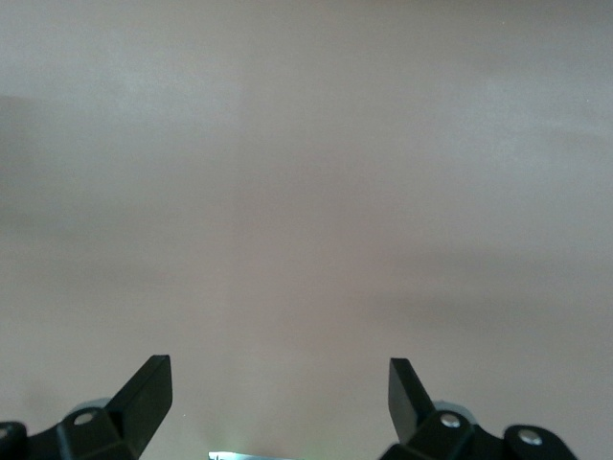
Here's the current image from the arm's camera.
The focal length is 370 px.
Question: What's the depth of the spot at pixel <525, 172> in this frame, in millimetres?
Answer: 568 millimetres

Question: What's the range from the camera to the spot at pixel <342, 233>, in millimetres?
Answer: 595 millimetres

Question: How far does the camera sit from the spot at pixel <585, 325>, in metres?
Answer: 0.62 metres

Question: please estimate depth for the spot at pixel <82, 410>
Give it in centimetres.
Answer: 11 centimetres

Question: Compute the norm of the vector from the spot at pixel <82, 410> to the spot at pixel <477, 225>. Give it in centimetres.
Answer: 58 centimetres

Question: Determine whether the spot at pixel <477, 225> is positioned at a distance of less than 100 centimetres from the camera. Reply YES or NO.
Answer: YES

